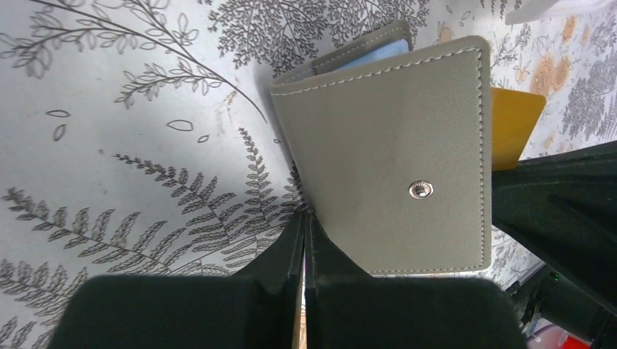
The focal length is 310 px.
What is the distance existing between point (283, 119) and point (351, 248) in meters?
0.069

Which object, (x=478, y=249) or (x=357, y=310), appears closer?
(x=357, y=310)

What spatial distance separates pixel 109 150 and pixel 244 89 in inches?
1.97

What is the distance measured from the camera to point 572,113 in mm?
336

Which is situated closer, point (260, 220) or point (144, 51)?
point (144, 51)

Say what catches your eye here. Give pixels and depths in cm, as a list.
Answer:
- card holder (393,159): 11.7 cm
- orange-gold card (513,125): 11.8 cm

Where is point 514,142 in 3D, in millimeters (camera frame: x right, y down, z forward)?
(80, -14, 122)

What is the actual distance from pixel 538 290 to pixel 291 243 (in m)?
0.451

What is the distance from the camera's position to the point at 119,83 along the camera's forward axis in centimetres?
9.5

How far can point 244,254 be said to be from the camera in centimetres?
13.9

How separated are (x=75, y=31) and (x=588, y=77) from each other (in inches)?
17.60

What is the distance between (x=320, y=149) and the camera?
123 mm

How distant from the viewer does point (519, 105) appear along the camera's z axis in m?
0.114

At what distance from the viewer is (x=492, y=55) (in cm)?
21.2

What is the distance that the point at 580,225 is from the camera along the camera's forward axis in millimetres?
119

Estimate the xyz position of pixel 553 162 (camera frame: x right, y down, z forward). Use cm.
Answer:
(9.6, -0.6, 12.2)

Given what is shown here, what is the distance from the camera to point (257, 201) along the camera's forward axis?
0.136 m
